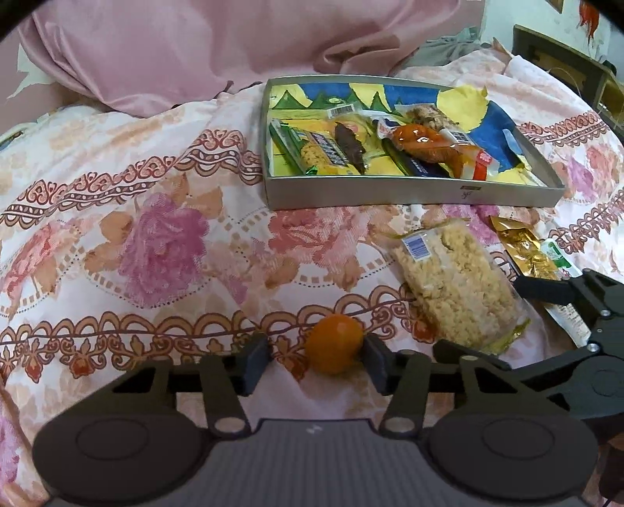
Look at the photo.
Query: Where along the depth axis is the spot at (427, 436), counting from the camera? No need to be exact. Reply in plain English.
Result: The spot at (427, 436) appears at a camera distance of 5 centimeters.
Query: Of the pink pillow at (195, 51) and the grey tray at (410, 195), which is a longer way from the camera? Reply in plain English.
Result: Seen from the camera, of the pink pillow at (195, 51) and the grey tray at (410, 195) the further one is the pink pillow.
Query: what's the real distance the pink pillow at (195, 51) to the grey tray at (410, 195)
No need to be exact. Reply in plain English.
Result: The distance separating the pink pillow at (195, 51) and the grey tray at (410, 195) is roughly 52 centimeters.
Query: between the spot at (233, 245) and the small orange at (334, 349) which is further from camera
Reply in plain English.
Result: Checking the spot at (233, 245) against the small orange at (334, 349), the farther from the camera turns out to be the spot at (233, 245).
